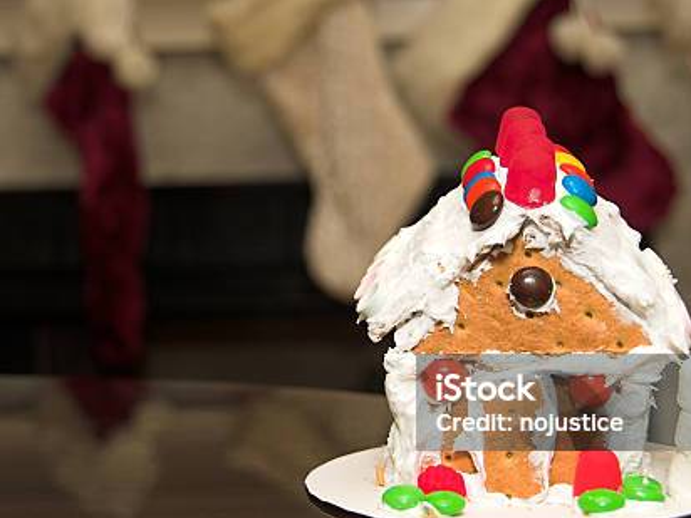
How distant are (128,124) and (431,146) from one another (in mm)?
565

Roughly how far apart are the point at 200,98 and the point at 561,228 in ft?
5.67

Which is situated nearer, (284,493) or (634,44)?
(284,493)

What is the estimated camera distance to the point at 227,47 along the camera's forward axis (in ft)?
8.07

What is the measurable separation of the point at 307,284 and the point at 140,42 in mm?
544

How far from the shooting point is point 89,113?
2.51 metres

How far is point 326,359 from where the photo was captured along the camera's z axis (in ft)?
8.41

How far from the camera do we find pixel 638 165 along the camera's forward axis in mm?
2370

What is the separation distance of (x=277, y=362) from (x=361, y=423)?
1.35 m

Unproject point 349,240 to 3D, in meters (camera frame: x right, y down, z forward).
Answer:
(0.01, -0.03, 2.41)

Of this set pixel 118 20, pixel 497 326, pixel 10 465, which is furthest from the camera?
pixel 118 20

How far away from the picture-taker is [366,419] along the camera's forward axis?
1239mm

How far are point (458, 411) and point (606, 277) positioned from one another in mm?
135

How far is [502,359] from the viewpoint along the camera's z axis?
90 cm

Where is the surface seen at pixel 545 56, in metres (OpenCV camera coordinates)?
(0.35, -0.36, 2.40)

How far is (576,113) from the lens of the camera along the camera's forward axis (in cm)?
236

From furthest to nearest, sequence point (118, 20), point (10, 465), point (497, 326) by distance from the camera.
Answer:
point (118, 20), point (10, 465), point (497, 326)

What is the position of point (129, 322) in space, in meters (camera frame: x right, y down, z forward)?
(-0.40, 0.12, 2.47)

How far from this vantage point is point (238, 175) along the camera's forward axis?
2.57 metres

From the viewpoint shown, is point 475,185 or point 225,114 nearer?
point 475,185

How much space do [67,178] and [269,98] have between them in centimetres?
43

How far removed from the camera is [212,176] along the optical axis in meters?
2.57

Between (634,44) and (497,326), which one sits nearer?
(497,326)
